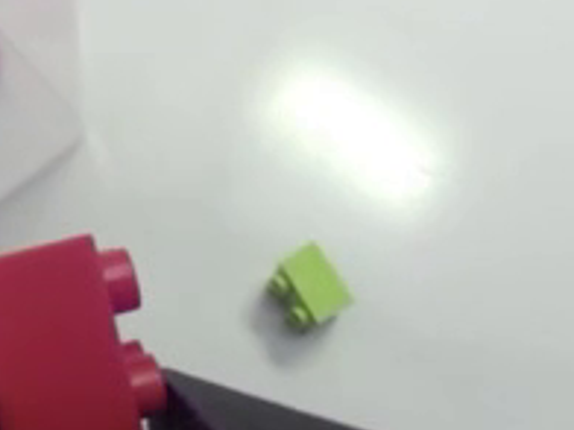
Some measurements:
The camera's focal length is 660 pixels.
- pixel (472,174) depth: 34.4cm
- direct distance pixel (467,86)–pixel (472,174): 5.2cm
- depth at pixel (33,109): 26.0cm
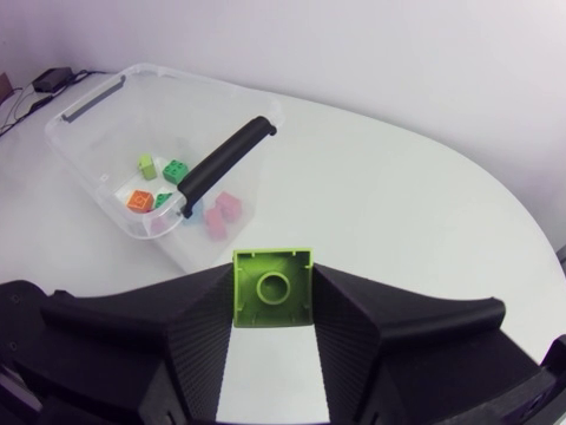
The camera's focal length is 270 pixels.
- the black handle at (223,159) depth: 20.1cm
- direct distance the black handle at (223,159)–pixel (486,82): 53.6cm
- depth at pixel (486,82): 37.6cm
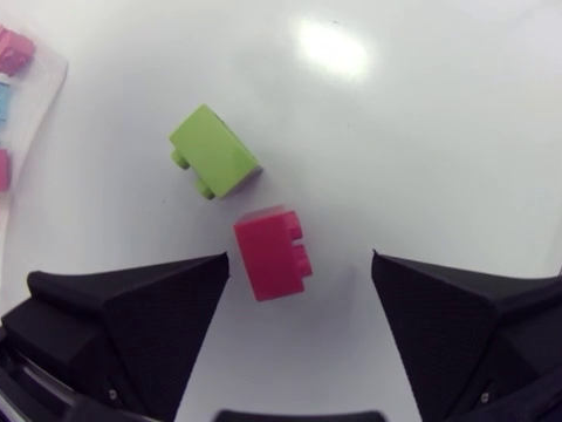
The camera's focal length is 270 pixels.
- the lime-green brick at (214,152) depth: 9.2cm
- direct distance pixel (223,243)–pixel (201,249): 1.2cm
- depth at the red-pink duplo brick at (273,253): 9.7cm
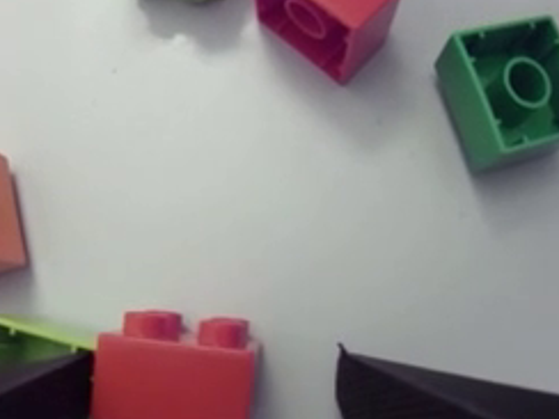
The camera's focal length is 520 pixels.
- the red brick at (175,381) depth: 9.4cm
- direct distance the red brick at (175,381)–pixel (271,415): 3.8cm
- depth at pixel (514,14): 14.0cm
